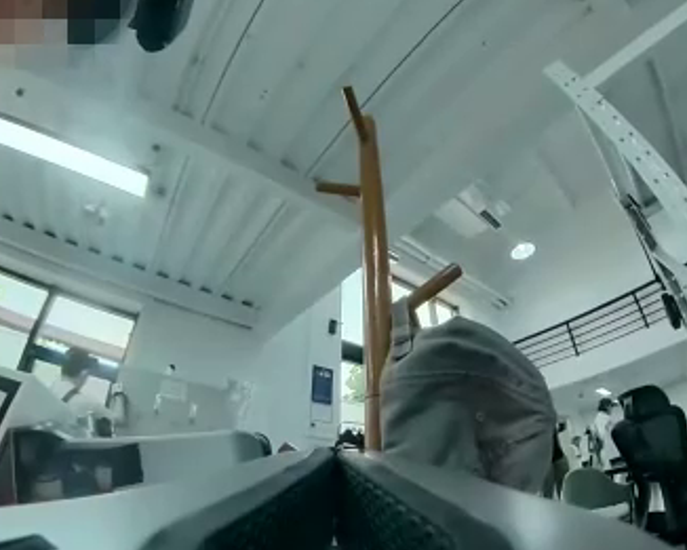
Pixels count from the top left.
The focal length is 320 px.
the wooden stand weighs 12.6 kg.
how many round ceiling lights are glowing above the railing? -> there is one round light above the railing.
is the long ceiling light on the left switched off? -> no, it's lit up.
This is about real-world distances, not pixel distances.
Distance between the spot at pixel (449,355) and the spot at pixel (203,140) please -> It's about 1.86 m.
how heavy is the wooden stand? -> the wooden stand weighs 12.6 kg.
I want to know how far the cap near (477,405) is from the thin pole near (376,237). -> It's about 0.24 m.
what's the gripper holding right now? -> nothing that i can see
